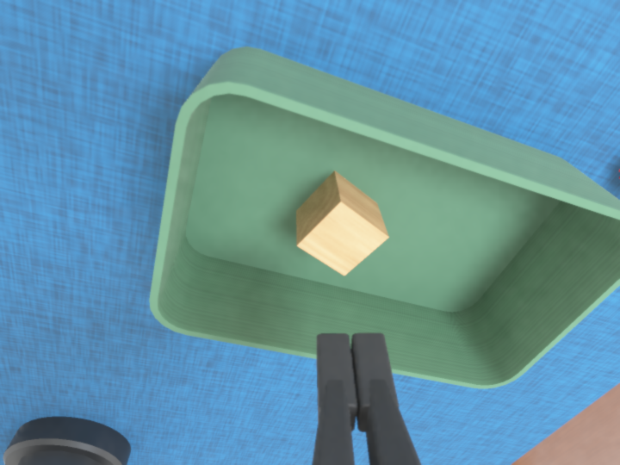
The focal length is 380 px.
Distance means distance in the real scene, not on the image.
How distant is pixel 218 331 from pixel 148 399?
0.539ft

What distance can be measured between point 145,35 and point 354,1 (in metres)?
0.08

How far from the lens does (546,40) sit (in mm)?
154

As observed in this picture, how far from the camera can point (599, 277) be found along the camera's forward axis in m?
0.17

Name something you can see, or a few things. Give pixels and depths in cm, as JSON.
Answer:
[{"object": "bin", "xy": [449, 227], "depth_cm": 20.3}, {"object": "block", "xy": [339, 224], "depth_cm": 16.4}]

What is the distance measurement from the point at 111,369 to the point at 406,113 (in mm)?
255

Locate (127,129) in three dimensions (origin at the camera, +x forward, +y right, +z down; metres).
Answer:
(0.169, -0.080, -0.045)

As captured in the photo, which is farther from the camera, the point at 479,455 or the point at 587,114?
the point at 479,455

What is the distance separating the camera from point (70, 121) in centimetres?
16.6

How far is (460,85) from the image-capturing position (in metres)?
0.16

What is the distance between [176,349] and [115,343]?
0.04 m

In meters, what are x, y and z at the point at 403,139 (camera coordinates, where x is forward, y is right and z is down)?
(0.119, 0.029, -0.029)

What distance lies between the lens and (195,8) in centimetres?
14.3

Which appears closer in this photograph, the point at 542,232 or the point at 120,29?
the point at 120,29

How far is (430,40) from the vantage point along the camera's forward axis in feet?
0.50

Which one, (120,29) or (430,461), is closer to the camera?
(120,29)

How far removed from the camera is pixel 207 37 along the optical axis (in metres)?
0.15

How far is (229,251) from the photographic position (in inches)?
8.13
